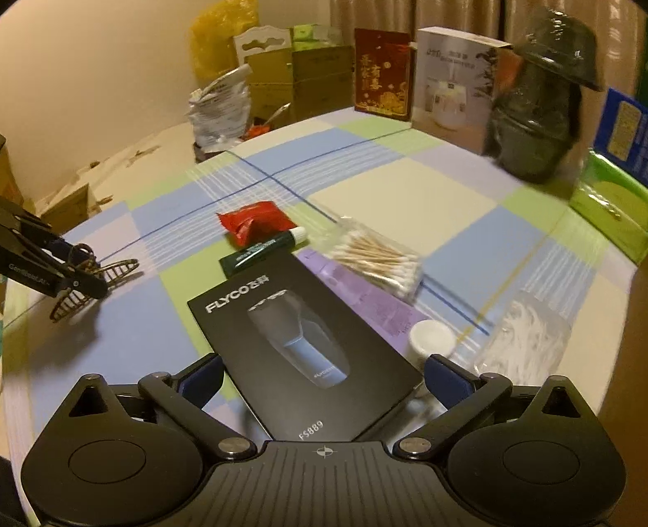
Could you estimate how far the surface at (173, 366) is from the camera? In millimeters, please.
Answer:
192mm.
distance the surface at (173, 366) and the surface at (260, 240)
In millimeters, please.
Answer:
132mm.
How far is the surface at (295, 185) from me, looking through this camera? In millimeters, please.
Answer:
356mm.
